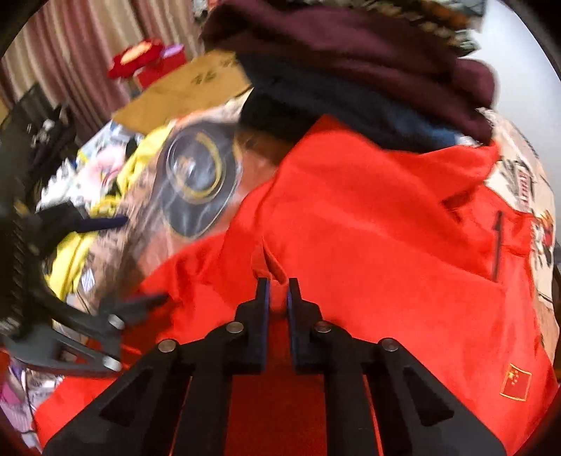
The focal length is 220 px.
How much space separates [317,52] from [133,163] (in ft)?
0.990

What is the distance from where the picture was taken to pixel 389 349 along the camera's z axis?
61mm

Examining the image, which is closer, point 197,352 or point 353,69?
point 197,352

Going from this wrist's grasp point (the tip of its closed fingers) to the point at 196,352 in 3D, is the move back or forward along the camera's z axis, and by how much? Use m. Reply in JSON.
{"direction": "back", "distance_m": 0.065}

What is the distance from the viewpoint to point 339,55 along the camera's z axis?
0.121 meters

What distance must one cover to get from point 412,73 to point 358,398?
0.211 m

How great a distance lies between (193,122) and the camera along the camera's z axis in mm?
263

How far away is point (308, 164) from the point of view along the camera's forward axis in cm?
19.1

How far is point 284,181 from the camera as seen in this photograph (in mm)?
188

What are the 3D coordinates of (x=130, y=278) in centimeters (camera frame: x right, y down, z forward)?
(-16.5, 5.3, 20.5)

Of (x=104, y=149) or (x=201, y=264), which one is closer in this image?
(x=201, y=264)

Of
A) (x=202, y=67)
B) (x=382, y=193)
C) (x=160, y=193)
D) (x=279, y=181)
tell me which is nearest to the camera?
(x=382, y=193)

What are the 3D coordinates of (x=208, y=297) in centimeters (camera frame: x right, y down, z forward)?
(-5.1, 5.1, 15.9)

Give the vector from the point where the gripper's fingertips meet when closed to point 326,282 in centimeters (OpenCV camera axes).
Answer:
(3.5, -0.2, 1.3)

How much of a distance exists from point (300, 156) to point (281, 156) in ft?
0.229

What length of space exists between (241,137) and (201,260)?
0.169 m

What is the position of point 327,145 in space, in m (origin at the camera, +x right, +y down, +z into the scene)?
(0.052, -0.084, 0.191)

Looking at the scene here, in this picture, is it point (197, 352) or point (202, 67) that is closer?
point (197, 352)

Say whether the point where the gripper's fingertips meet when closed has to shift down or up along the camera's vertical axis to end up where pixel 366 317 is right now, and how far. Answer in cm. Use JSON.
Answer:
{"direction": "down", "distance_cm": 2.1}

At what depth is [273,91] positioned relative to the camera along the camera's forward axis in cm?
21.1

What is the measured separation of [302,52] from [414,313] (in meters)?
0.222

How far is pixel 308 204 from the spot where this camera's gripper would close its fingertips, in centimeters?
8.0

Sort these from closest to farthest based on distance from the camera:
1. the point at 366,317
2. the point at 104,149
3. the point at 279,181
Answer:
the point at 366,317
the point at 279,181
the point at 104,149

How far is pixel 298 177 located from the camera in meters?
0.189

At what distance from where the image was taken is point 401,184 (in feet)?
0.521

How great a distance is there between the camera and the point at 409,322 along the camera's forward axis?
0.123 metres

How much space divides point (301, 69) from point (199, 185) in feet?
0.550
